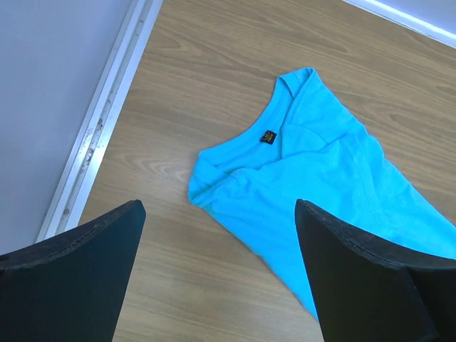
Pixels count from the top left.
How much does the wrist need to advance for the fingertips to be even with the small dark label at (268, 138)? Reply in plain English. 181 millimetres more.
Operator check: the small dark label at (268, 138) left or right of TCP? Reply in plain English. Confirmed: right.
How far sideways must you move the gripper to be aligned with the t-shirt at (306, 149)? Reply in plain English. About 108 millimetres right, I think.
